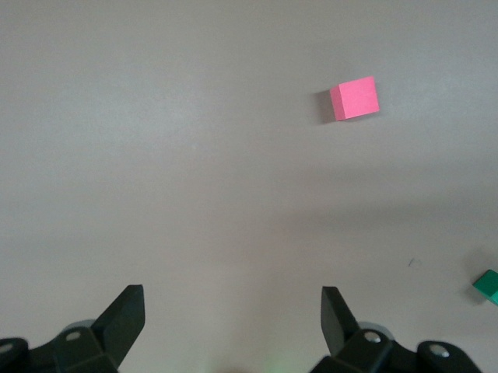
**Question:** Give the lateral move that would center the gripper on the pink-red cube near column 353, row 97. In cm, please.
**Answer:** Right: 18.2 centimeters.

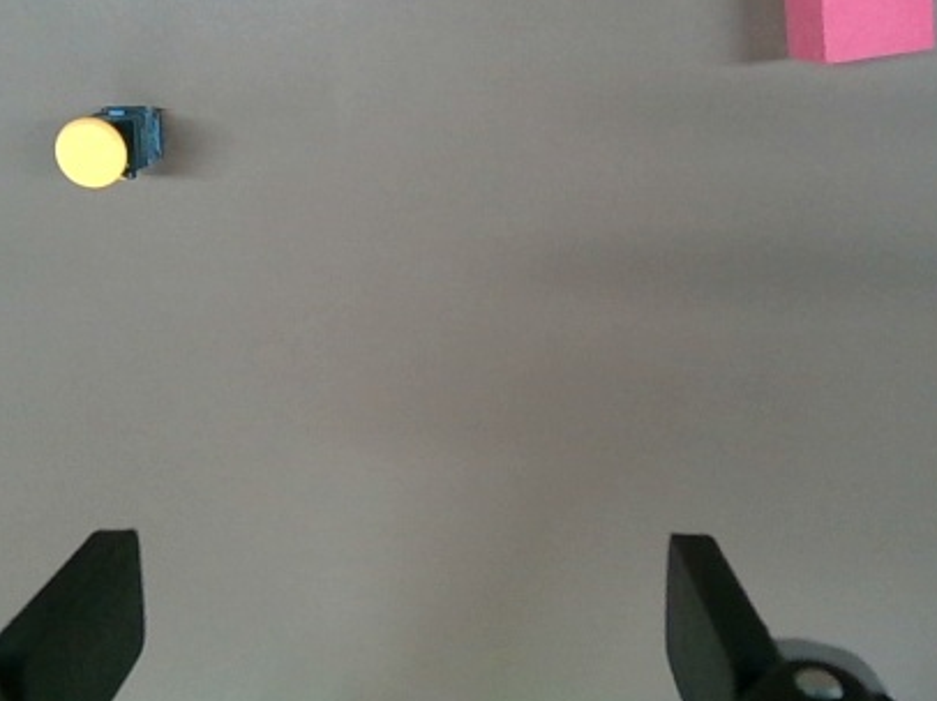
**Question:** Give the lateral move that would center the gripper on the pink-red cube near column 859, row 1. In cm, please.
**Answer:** Right: 22.4 centimeters.

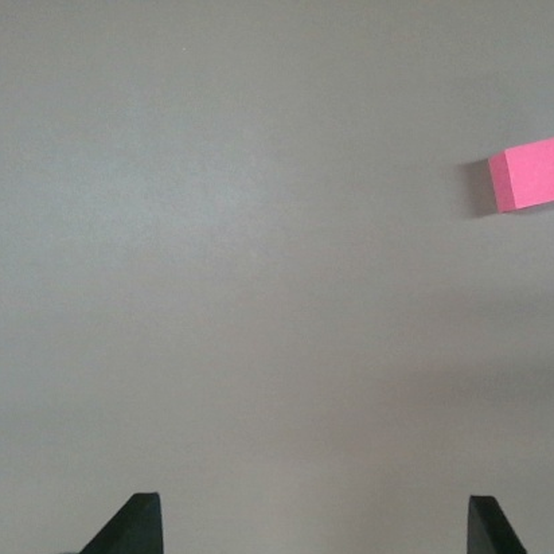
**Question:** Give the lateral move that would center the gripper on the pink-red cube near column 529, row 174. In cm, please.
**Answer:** Right: 18.8 centimeters.

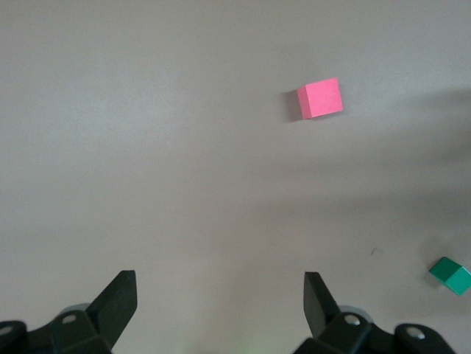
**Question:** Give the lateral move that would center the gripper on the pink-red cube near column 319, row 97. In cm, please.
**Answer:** Right: 15.7 centimeters.

